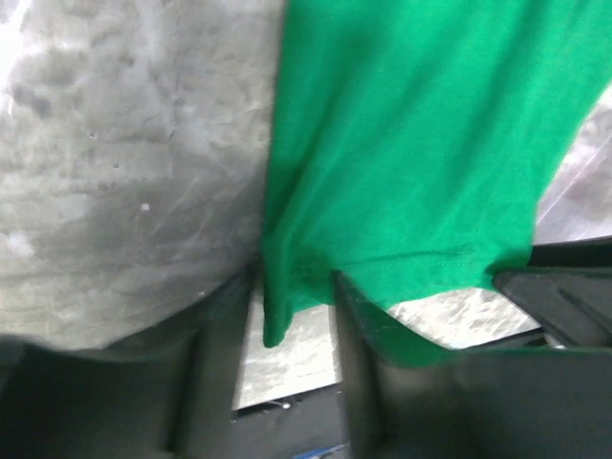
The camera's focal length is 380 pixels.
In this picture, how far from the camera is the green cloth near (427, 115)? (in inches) About 5.9 inches.
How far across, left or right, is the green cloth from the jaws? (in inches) 2.2 inches right.
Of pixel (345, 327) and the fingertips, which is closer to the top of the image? The fingertips.
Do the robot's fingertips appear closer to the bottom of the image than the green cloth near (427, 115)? Yes.
